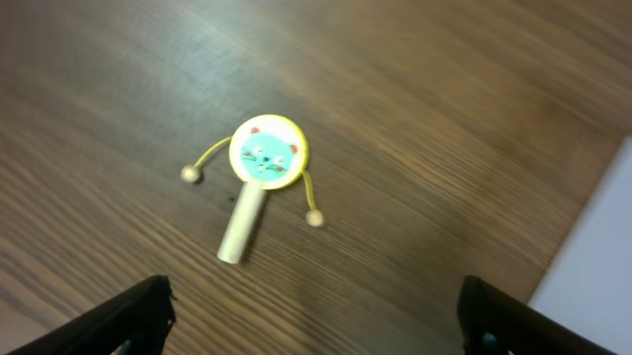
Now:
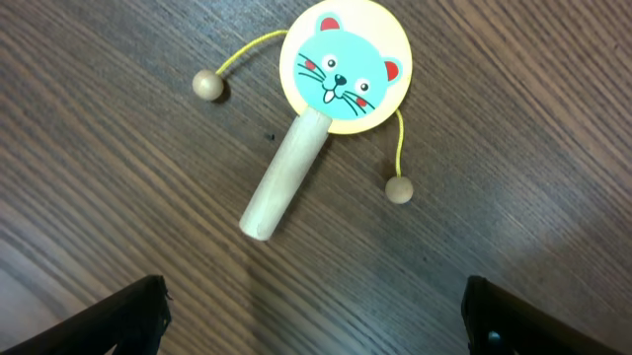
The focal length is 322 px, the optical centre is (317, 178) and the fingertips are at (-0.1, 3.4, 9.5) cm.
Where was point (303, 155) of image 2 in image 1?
[251, 205]
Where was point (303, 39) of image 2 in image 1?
[242, 140]
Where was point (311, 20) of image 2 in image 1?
[245, 129]
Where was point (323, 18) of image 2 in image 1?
[251, 127]
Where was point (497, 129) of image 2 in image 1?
[366, 172]
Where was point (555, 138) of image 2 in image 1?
[402, 172]
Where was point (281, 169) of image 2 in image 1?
[239, 214]
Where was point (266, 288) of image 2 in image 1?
[243, 307]
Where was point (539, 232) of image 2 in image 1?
[414, 233]
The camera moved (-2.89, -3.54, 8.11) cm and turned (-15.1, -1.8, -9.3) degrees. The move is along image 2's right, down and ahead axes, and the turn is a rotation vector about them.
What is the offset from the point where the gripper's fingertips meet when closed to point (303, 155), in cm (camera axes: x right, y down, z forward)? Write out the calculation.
Same point in image 1: (251, 205)
Lens distortion: small
Without the rotation = (251, 205) rotated by (15.1, 1.8, 9.3) degrees = (264, 109)
Shift in y = 109 - 155 = -46 px
Pixels from centre = 109 - 178 = -69 px
Depth = (focal length * move down - pixels from centre * move ahead) / shift = (322 * (-3.54) - (-69) * 8.11) / (-46) = (-1139.88 - (-559.59)) / (-46) = -580.29 / (-46) = 12.6 cm
Right of the camera = (x - centre x) * depth / focal length = (303 - 317) * 12.6 / 322 = -0.5 cm
Down from the camera = (y - centre y) * depth / focal length = (155 - 178) * 12.6 / 322 = -0.9 cm
From the fingertips = (right, down, depth) - fingertips = (-0.5, -0.9, 12.6) - (-0.1, 3.4, 9.5) = (-0.4, -4.3, 3.1) cm
Between the fingers? no
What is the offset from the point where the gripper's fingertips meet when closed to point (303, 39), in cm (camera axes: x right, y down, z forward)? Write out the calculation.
Same point in image 1: (242, 140)
Lens distortion: small
Without the rotation = (242, 140) rotated by (15.1, 1.8, 9.3) degrees = (262, 38)
Shift in x = 262 - 303 = -41 px
Pixels from centre = 262 - 317 = -55 px
Depth = (focal length * move right - pixels from centre * move ahead) / shift = (322 * (-2.89) - (-55) * 8.11) / (-41) = (-930.58 - (-446.05)) / (-41) = -484.53 / (-41) = 11.8 cm
Right of the camera = (x - centre x) * depth / focal length = (303 - 317) * 11.8 / 322 = -0.5 cm
Down from the camera = (y - centre y) * depth / focal length = (39 - 178) * 11.8 / 322 = -5.1 cm
From the fingertips = (right, down, depth) - fingertips = (-0.5, -5.1, 11.8) - (-0.1, 3.4, 9.5) = (-0.4, -8.5, 2.3) cm
Between the fingers? no
